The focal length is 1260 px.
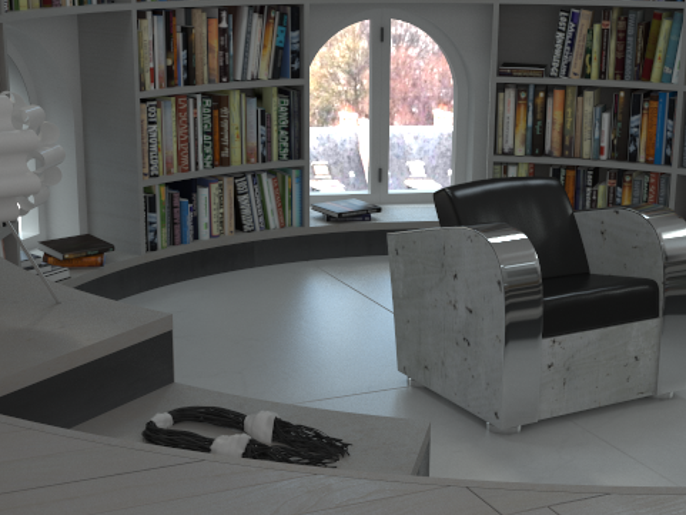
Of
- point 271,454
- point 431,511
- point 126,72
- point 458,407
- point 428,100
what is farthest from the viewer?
point 428,100

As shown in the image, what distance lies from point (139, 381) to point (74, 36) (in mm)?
3055

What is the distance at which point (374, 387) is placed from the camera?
4.55 m

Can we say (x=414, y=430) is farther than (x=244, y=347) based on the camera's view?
No

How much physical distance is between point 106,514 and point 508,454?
7.17 ft

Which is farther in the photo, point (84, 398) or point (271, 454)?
point (84, 398)

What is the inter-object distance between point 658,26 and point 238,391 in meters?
2.86

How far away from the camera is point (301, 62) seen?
6.09 meters

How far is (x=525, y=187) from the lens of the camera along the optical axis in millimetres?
4648

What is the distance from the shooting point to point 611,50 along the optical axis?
20.1 ft

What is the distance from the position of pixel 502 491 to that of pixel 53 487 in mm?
740

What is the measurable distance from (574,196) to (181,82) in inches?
80.3

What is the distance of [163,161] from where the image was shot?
227 inches

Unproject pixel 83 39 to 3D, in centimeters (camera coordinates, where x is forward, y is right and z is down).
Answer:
(565, -115, -97)

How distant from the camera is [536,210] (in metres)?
4.62

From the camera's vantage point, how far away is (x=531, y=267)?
402cm

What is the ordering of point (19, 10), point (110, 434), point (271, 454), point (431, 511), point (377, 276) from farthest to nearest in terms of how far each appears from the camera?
point (377, 276) → point (19, 10) → point (110, 434) → point (271, 454) → point (431, 511)

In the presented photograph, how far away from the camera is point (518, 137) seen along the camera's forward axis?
630cm

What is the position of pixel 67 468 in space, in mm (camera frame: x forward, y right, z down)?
(2150, -469, 360)

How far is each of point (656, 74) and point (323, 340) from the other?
220 centimetres

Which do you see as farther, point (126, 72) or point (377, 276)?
point (377, 276)

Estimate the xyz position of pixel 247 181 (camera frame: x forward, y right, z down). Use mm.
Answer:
(6105, -460, -363)

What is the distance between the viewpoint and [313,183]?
108 ft
